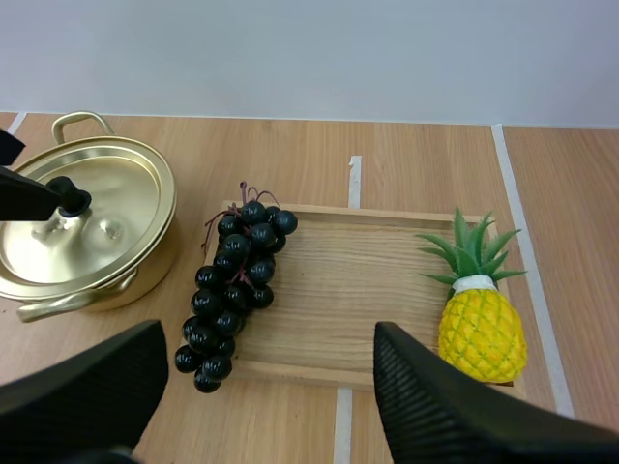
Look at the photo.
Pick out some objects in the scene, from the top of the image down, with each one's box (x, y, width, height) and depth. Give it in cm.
- gold metal pot: [0, 112, 179, 210]; 29.1 cm
- black grape bunch: [175, 182, 123, 211]; 29.7 cm
- wooden tray: [232, 205, 221, 185]; 34.3 cm
- yellow toy pineapple: [420, 209, 107, 174]; 25.0 cm

